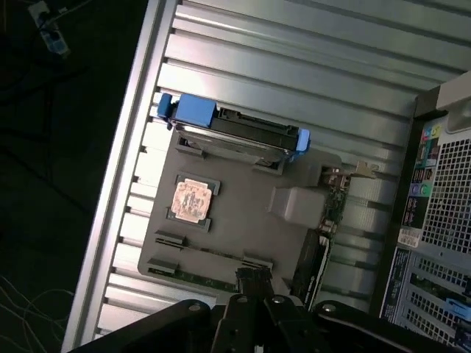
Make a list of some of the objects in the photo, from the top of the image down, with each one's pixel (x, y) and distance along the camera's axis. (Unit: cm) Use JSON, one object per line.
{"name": "white power strip", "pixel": [57, 44], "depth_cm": 119.2}
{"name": "computer CPU", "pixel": [424, 282], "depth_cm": 32.2}

